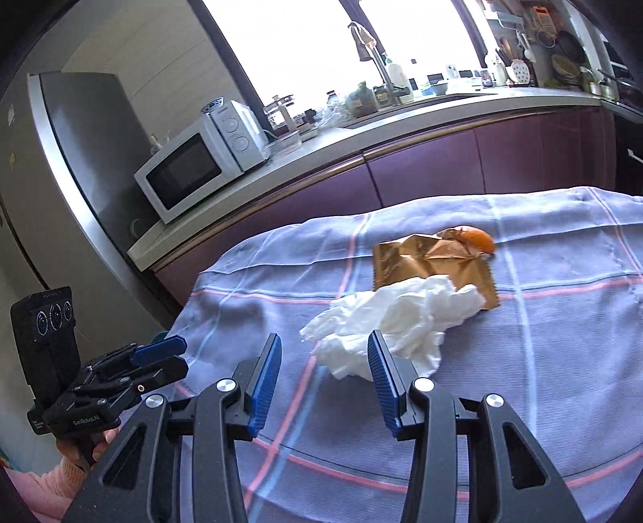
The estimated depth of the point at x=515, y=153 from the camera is 20.7 inches.
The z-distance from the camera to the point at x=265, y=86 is 36.0 inches.
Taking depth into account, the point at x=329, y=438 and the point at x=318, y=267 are 7.7 inches apart.
